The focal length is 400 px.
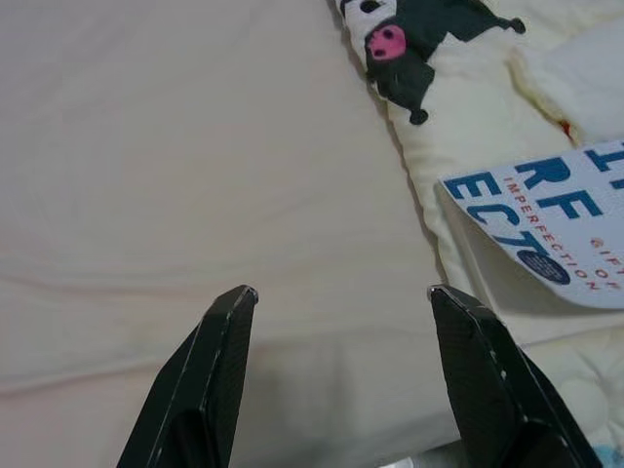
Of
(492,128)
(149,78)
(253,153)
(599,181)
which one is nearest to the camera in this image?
(599,181)

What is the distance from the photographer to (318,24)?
1.629ft

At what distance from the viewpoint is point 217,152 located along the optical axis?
412 mm

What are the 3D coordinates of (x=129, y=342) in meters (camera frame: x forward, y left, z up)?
(0.324, 0.150, -0.086)

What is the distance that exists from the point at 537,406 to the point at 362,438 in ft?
0.84

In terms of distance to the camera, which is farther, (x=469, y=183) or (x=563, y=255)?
(x=469, y=183)

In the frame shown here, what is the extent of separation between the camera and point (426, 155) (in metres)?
0.36

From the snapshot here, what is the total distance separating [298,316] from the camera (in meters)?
0.33

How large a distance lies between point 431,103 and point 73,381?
385mm

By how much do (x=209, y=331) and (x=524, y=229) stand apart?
27.9 centimetres

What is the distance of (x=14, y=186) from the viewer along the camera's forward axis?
0.40 metres

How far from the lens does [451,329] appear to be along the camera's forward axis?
98 mm

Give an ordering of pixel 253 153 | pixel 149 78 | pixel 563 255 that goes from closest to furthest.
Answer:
1. pixel 563 255
2. pixel 253 153
3. pixel 149 78

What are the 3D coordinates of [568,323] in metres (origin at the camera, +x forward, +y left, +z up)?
(0.282, -0.180, -0.061)

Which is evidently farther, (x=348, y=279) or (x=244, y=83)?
(x=244, y=83)

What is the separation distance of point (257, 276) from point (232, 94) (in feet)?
0.74

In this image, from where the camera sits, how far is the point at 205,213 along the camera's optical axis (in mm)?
379

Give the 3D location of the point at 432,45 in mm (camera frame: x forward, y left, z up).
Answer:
(399, -119, 193)

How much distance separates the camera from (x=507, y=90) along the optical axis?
0.38 meters

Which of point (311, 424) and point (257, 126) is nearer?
point (311, 424)

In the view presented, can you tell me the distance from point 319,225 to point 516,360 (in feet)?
0.97

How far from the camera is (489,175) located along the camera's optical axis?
13.06 inches

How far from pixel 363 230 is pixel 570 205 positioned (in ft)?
0.54
